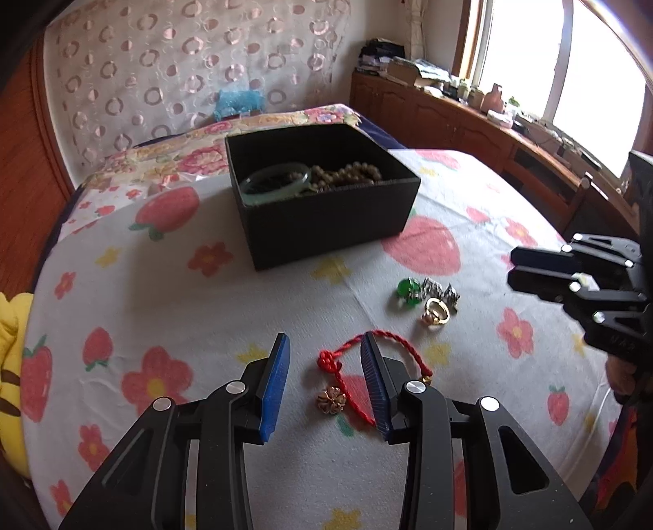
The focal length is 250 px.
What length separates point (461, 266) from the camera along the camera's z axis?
0.192 m

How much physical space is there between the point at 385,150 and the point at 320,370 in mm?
177

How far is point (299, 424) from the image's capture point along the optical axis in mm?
115

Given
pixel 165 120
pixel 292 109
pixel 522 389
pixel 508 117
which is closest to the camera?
pixel 522 389

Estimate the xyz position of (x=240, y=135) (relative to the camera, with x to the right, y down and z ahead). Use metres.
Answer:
(-0.079, -0.131, 0.196)

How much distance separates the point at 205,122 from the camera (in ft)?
4.892

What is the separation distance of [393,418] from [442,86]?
1.936 metres

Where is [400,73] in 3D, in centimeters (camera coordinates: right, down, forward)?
(51.5, -141.5, 125.5)

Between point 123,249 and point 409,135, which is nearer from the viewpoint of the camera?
point 123,249

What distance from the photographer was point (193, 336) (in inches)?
5.45

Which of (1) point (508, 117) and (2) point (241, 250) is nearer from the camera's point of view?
(2) point (241, 250)

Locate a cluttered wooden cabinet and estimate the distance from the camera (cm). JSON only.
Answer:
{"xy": [469, 122], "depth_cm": 101.1}

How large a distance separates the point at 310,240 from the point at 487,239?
0.185m

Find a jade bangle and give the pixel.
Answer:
(274, 179)

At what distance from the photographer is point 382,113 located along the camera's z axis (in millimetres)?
1584

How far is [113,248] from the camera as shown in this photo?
0.579 ft

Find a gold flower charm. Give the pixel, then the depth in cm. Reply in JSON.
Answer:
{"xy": [332, 400], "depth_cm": 11.9}

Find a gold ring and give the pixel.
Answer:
(438, 312)

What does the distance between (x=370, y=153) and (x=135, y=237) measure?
235mm

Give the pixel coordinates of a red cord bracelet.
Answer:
(392,347)

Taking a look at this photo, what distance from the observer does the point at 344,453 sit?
106mm

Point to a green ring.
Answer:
(408, 290)

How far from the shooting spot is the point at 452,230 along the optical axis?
221 millimetres
